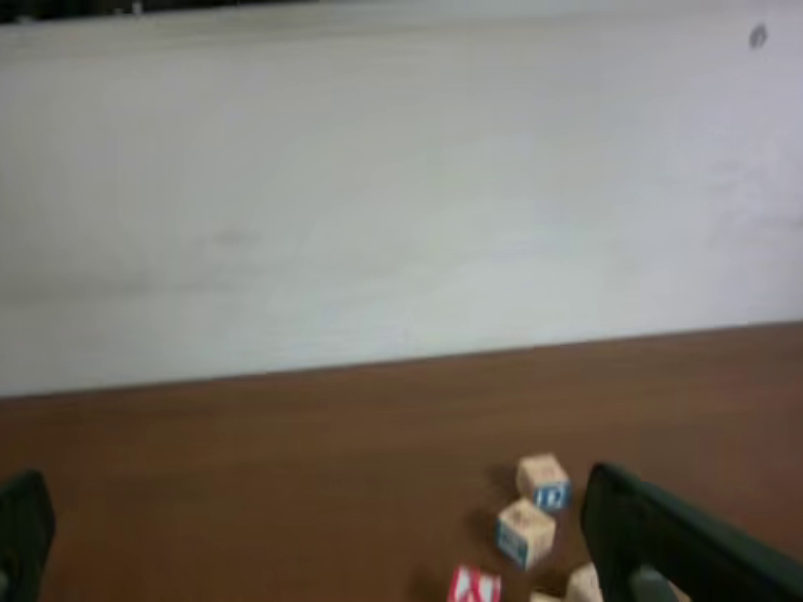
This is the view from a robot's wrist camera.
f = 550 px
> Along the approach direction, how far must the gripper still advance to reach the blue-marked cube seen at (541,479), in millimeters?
262 millimeters.
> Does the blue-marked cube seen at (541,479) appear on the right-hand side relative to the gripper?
Yes.
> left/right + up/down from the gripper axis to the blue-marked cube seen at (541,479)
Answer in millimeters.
179 millimeters right and 252 millimeters down.
